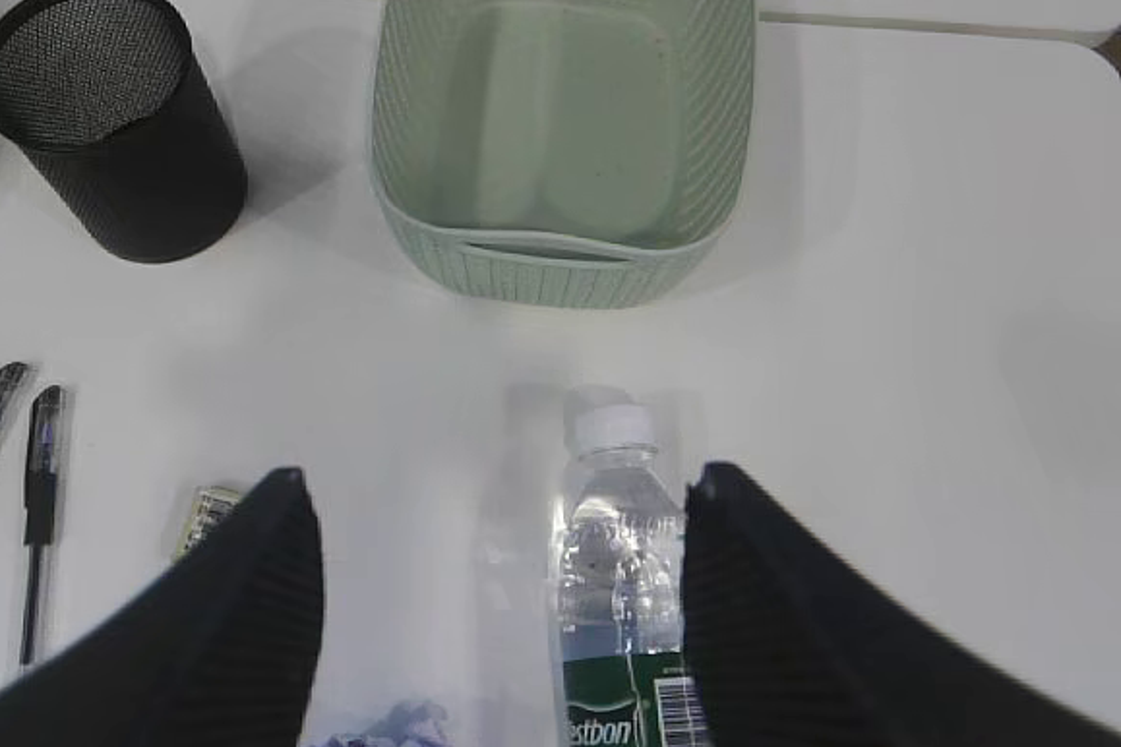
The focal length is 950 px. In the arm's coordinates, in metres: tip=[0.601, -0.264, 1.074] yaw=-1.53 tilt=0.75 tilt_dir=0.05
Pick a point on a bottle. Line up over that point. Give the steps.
Bottle: pixel (637, 726)
Going straight down, the gripper lands at: (489, 580)
Gap right in the image ~ 0.050 m
Gap up in the image ~ -0.050 m
Image right, in the arm's axes = (cos(yaw), sin(yaw)) = (cos(-1.53), sin(-1.53)) = (0.041, -0.999)
Image up, in the arm's axes = (-sin(yaw), cos(yaw)) = (0.999, 0.041)
Move = gap right * image right + gap up * image up = 0.050 * (0.041, -0.999) + (-0.050) * (0.999, 0.041) = (-0.048, -0.052) m
Target = tip + move = (0.601, -0.264) + (-0.048, -0.052) = (0.553, -0.316) m
Distance to move = sqrt((-0.048)**2 + (-0.052)**2) = 0.071 m
Lined up to begin with (within 0.02 m)? 0.071 >= 0.02, so no
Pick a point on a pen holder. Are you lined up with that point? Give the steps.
Pen holder: pixel (90, 78)
Going straight down, the gripper lands at: (489, 580)
Gap right in the image ~ -0.178 m
Gap up in the image ~ 0.217 m
Image right, in the arm's axes = (cos(yaw), sin(yaw)) = (cos(-1.53), sin(-1.53)) = (0.041, -0.999)
Image up, in the arm's axes = (-sin(yaw), cos(yaw)) = (0.999, 0.041)
Move = gap right * image right + gap up * image up = -0.178 * (0.041, -0.999) + 0.217 * (0.999, 0.041) = (0.209, 0.187) m
Target = tip + move = (0.601, -0.264) + (0.209, 0.187) = (0.810, -0.077) m
Distance to move = sqrt(0.209**2 + 0.187**2) = 0.280 m
Lined up (within 0.02 m)? 0.280 >= 0.02, so no
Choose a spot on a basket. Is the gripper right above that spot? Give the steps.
Basket: pixel (568, 55)
Going straight down, the gripper lands at: (489, 580)
Gap right in the image ~ 0.043 m
Gap up in the image ~ 0.264 m
Image right, in the arm's axes = (cos(yaw), sin(yaw)) = (cos(-1.53), sin(-1.53)) = (0.041, -0.999)
Image up, in the arm's axes = (-sin(yaw), cos(yaw)) = (0.999, 0.041)
Move = gap right * image right + gap up * image up = 0.043 * (0.041, -0.999) + 0.264 * (0.999, 0.041) = (0.265, -0.032) m
Target = tip + move = (0.601, -0.264) + (0.265, -0.032) = (0.866, -0.296) m
Distance to move = sqrt(0.265**2 + (-0.032)**2) = 0.267 m
Lined up (within 0.02 m)? 0.267 >= 0.02, so no
